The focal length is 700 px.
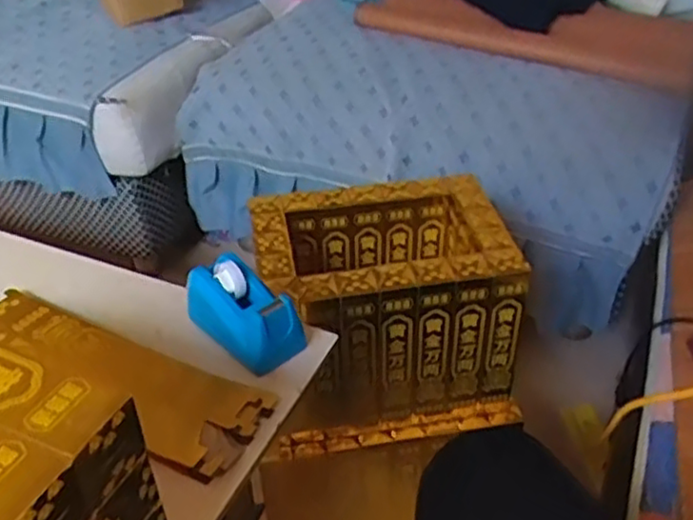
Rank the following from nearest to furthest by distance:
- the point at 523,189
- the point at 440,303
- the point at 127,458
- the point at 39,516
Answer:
the point at 39,516 < the point at 127,458 < the point at 440,303 < the point at 523,189

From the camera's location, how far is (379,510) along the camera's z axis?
1.07 meters

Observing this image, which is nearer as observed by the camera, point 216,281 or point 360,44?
point 216,281

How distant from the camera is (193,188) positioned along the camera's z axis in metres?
1.42

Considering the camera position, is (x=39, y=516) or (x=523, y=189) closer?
(x=39, y=516)

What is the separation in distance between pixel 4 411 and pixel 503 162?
93.9 cm

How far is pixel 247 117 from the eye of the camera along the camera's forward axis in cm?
130.5

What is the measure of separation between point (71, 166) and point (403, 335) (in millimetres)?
844

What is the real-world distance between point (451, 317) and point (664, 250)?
1.627ft

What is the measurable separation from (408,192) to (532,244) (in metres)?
0.36

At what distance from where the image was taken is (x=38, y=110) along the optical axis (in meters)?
1.29

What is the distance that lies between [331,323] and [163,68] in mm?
784

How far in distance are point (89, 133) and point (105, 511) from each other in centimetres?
104.5

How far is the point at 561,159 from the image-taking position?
3.705ft

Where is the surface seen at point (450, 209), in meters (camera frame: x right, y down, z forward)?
(0.137, -0.067, 0.919)

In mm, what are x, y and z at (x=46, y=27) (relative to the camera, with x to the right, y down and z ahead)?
(-615, -477, 1437)

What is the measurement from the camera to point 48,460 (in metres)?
0.31

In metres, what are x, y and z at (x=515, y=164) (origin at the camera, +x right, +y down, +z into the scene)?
(0.275, -0.156, 1.143)

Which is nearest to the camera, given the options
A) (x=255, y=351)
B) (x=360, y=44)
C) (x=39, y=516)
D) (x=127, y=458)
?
(x=39, y=516)

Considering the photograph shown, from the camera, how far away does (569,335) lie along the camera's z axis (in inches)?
51.36

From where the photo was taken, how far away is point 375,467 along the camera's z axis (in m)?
1.05

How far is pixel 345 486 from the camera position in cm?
106.6
